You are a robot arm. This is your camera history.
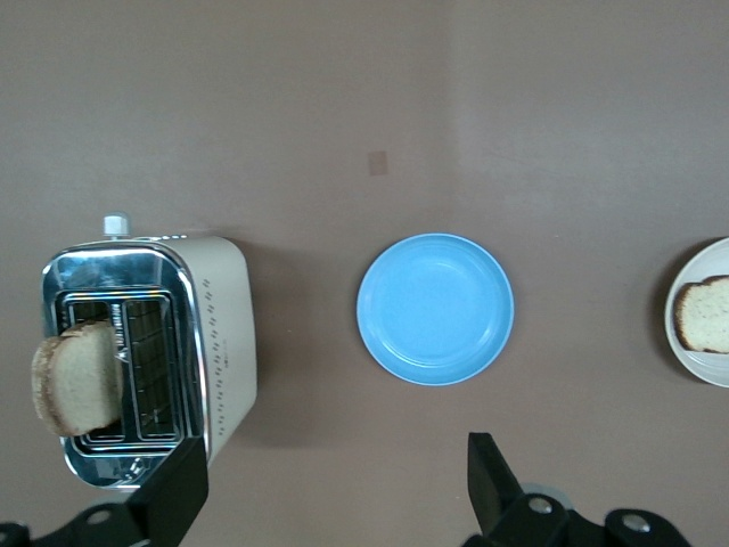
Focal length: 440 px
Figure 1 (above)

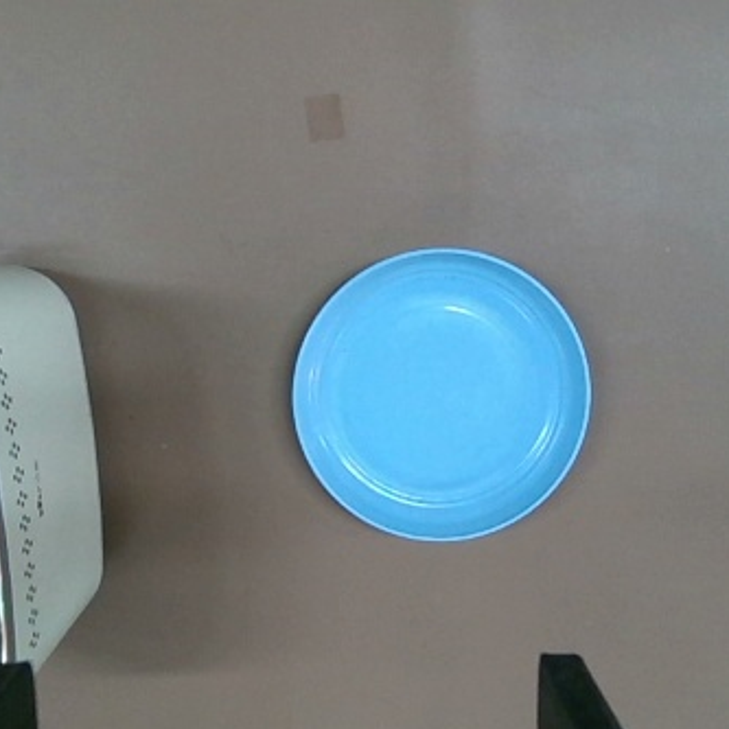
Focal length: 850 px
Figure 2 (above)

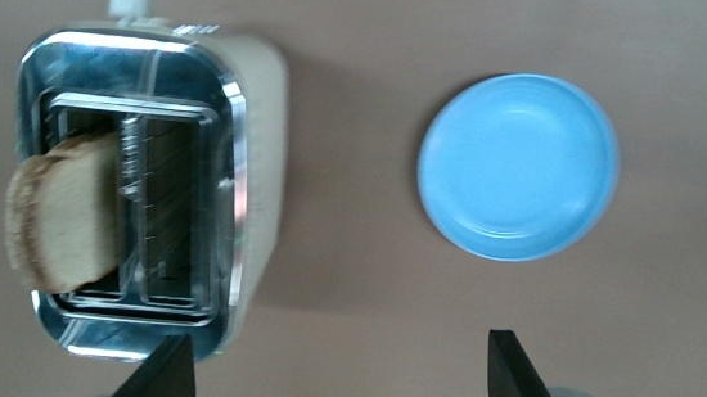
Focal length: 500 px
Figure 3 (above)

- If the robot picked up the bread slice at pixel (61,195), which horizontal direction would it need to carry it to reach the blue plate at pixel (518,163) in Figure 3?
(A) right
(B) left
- A
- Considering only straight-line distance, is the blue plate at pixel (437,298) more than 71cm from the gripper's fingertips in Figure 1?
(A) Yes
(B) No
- B
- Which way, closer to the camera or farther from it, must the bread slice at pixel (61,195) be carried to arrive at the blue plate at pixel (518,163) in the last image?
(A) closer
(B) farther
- B
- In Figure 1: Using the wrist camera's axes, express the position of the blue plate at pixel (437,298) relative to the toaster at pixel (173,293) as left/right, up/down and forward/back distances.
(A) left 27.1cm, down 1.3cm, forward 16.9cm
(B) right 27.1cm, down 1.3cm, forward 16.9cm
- B
